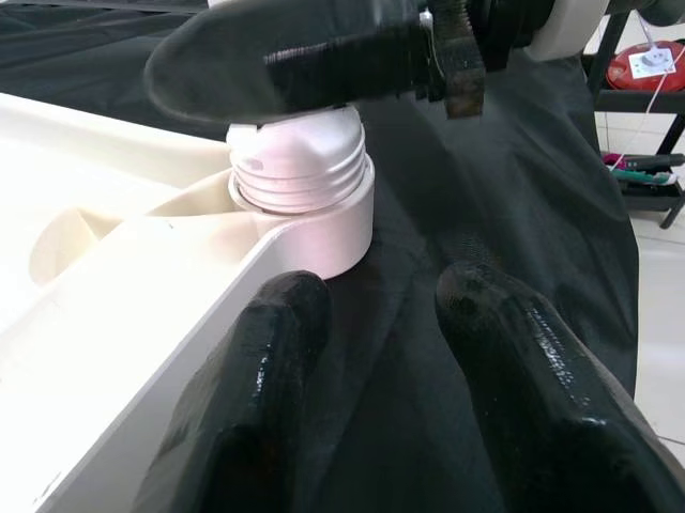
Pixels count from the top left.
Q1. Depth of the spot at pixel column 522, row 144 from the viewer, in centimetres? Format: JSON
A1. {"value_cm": 24.4}

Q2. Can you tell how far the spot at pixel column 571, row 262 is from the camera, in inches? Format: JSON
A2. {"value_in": 7.4}

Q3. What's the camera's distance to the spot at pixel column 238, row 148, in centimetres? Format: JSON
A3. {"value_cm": 14.2}

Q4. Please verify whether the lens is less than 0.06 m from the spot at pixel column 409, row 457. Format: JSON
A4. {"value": false}

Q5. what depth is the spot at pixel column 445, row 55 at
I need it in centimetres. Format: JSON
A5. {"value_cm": 9.7}

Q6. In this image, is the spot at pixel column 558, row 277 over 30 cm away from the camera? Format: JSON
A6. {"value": false}

